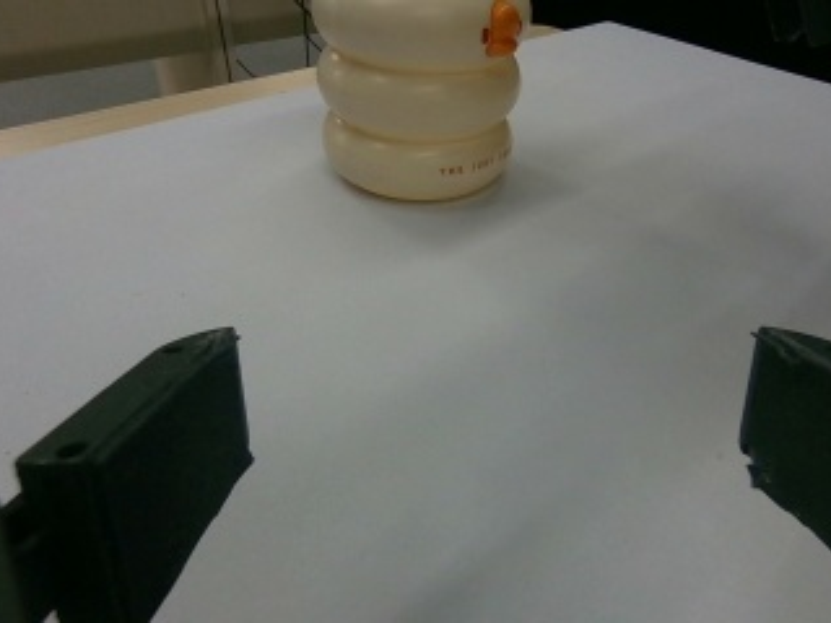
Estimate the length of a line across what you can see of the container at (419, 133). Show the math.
True size ≈ 9.3 cm
Opposite edges: (325, 99), (515, 99)
Size in the image = 515 − 325 = 190 px
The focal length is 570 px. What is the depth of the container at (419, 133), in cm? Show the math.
Distance from the camera = focal length × true size / size in the image = 570 × 9.3 / 190 = 27.9 cm
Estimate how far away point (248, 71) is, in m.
1.65
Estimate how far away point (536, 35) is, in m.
0.60
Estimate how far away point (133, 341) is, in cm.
21.0
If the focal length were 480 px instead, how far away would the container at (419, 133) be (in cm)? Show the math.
Distance from the camera = focal length × true size / size in the image = 480 × 9.3 / 190 = 23.5 cm
